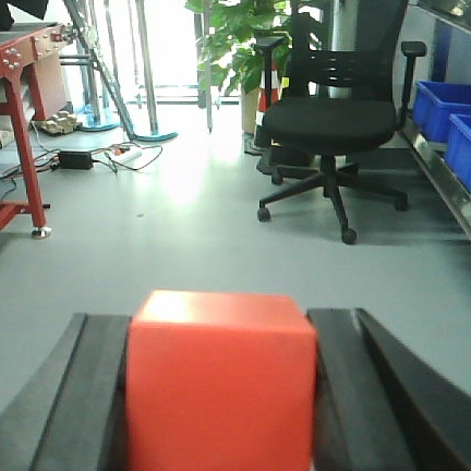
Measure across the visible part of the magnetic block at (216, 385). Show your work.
Actual span ≈ 3.0 cm
Endpoints: (127, 385), (313, 385)
Span in the image = 313 - 127 = 186 px
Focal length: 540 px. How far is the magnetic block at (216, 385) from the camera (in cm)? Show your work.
Distance from the camera = focal length * actual span / span in the image = 540 * 3.0 / 186 = 8.7 cm
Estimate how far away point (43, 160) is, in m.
3.04
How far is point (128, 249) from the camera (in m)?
2.12
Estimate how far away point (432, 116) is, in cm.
203.4
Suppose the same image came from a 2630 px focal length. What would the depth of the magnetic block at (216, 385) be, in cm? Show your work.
Distance from the camera = focal length * actual span / span in the image = 2630 * 3.0 / 186 = 42.4 cm
